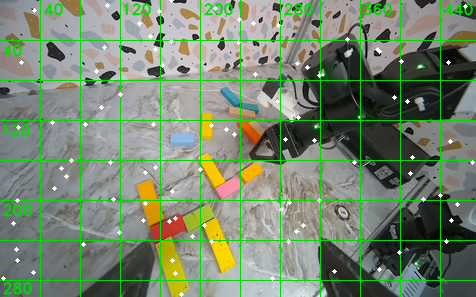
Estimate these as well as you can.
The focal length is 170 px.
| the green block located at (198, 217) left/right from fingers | Left by 7.5 cm |
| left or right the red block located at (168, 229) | Left |
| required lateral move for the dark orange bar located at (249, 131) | Right |
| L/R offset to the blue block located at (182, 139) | Left by 13.8 cm |
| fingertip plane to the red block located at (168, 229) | 16.3 cm |
